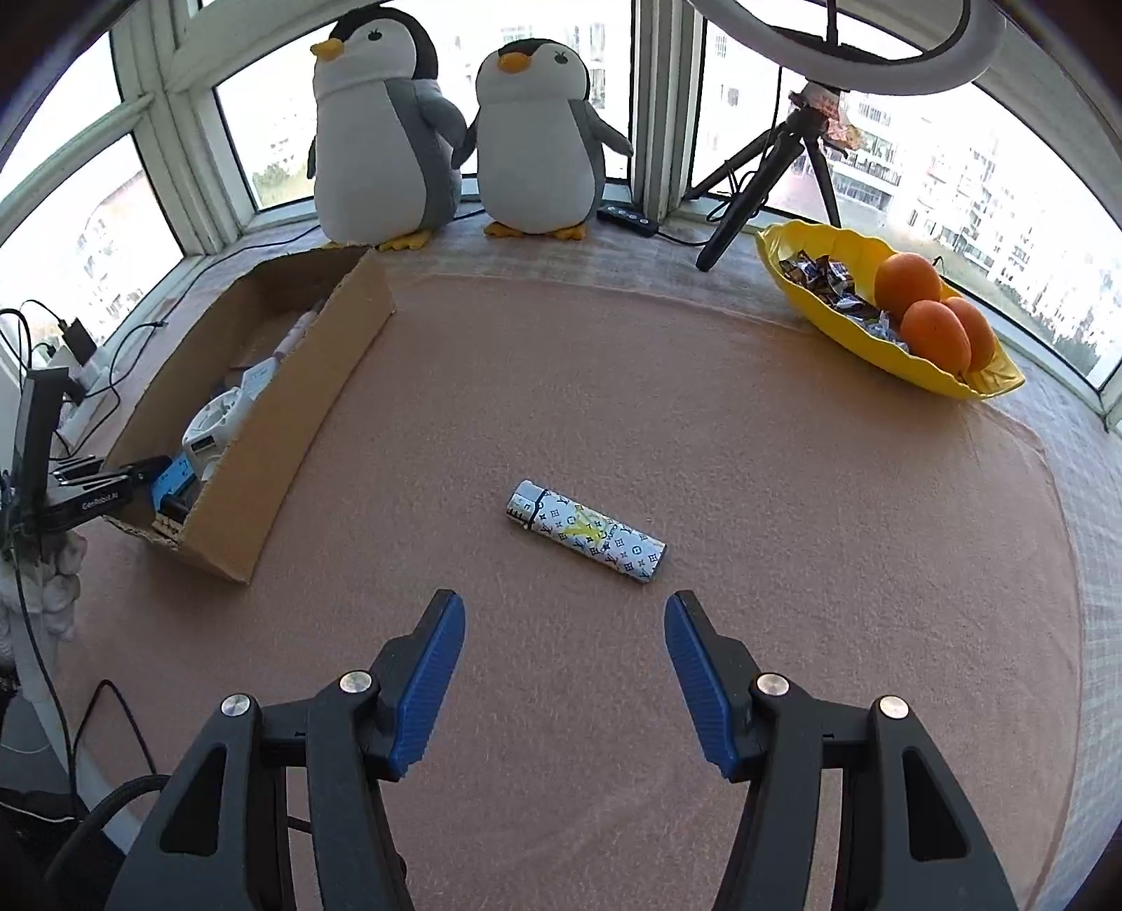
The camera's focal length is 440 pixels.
Input: How wide must the gripper open to fit around the patterned lighter? Report lengths in millimetres. Leave out the unit.
Output: 22
Input: Who's closer to the camera, the yellow bowl or the tripod?
Output: tripod
Input: What would the patterned lighter measure tip to tip? Report lengths in millimetres. Leave out the unit.
Output: 82
Input: I'm wondering how far the tripod at (780, 156) is from the yellow bowl at (777, 242). Report lengths in millimetres. Leave out the unit.
Output: 85
